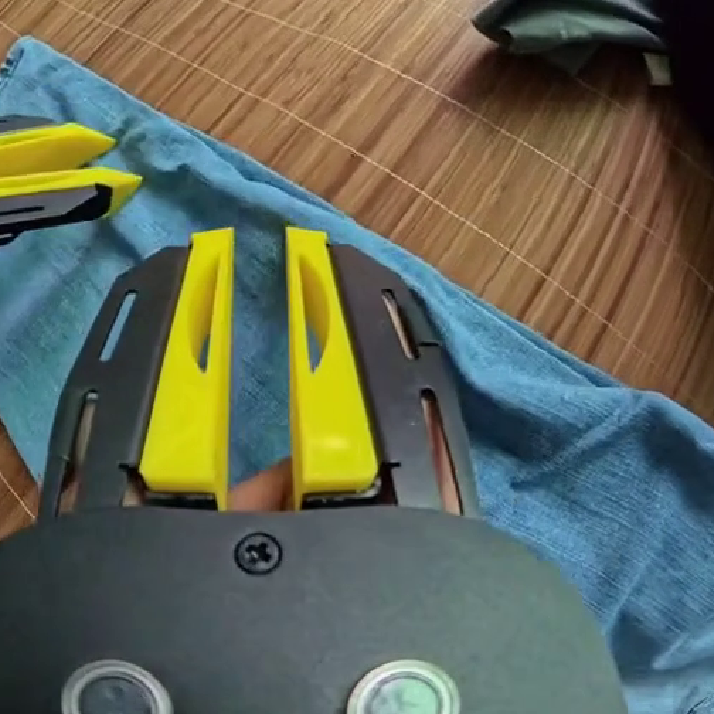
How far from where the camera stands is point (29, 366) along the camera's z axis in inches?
8.74

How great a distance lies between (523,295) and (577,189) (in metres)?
0.08

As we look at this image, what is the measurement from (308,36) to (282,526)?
0.32m

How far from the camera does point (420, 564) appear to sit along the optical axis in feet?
0.18

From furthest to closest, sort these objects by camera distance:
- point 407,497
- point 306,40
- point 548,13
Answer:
point 306,40, point 548,13, point 407,497

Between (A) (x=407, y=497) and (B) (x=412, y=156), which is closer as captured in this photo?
(A) (x=407, y=497)

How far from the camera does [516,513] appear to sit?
0.21 m

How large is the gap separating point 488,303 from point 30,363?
31.1 cm

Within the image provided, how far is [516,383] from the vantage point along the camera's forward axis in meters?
0.21

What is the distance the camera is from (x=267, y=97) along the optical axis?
0.23m

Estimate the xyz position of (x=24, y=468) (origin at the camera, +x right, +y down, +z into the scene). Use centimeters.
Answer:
(-24.4, 10.4, 23.3)

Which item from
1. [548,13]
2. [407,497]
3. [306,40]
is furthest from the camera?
[306,40]

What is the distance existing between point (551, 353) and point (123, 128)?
32.7 centimetres

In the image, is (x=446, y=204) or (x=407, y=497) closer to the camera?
(x=407, y=497)

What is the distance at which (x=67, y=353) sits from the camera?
0.22 meters

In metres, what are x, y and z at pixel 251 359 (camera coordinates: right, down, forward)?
(-0.060, 0.002, 0.222)

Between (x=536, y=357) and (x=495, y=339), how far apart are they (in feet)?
0.09

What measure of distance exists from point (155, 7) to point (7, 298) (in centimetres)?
29.9

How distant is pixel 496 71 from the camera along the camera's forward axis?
0.23 m

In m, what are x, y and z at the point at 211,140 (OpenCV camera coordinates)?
(-0.092, -0.139, 0.217)

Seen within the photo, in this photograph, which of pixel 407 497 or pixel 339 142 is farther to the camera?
pixel 339 142

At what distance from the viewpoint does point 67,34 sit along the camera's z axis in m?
0.23

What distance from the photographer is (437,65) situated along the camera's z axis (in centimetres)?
23.1
